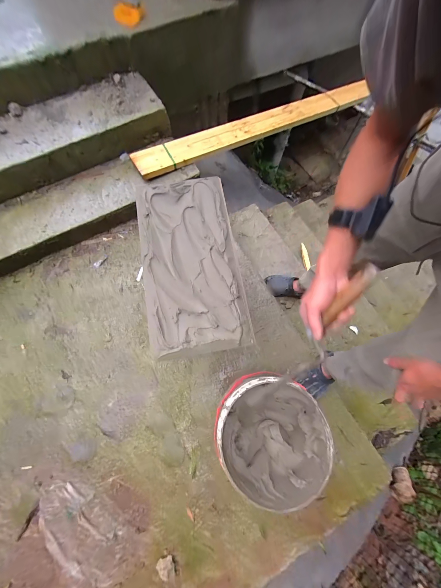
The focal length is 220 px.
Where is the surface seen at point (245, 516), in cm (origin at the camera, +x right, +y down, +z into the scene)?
(9.5, 85.2, 83.9)

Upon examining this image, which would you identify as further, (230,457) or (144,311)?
(144,311)

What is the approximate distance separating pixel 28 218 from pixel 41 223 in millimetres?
67

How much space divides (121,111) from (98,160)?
0.851 ft

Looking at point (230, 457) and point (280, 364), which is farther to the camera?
point (280, 364)

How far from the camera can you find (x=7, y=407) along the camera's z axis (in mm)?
914

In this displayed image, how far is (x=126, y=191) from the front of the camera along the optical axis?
3.582ft

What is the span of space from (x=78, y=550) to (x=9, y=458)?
42.5 centimetres

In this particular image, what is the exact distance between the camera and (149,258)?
68.1cm

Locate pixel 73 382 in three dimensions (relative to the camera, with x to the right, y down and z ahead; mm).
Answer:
(-628, 379, 936)

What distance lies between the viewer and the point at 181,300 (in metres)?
0.642

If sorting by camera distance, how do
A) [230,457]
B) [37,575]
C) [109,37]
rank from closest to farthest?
[230,457]
[37,575]
[109,37]

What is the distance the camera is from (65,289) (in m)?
1.057

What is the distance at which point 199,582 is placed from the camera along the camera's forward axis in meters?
0.755

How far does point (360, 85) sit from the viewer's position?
1.352m

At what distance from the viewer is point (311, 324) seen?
0.412 meters

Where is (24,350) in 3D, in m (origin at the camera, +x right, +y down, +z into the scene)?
(-0.869, 0.251, 0.973)

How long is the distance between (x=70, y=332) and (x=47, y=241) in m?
0.443

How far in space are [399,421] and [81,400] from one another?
4.827 feet

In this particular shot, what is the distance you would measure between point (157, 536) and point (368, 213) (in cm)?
119.5

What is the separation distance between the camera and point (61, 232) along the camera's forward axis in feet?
3.375

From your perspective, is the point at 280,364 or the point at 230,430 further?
the point at 280,364

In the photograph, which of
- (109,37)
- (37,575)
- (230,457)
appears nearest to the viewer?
(230,457)
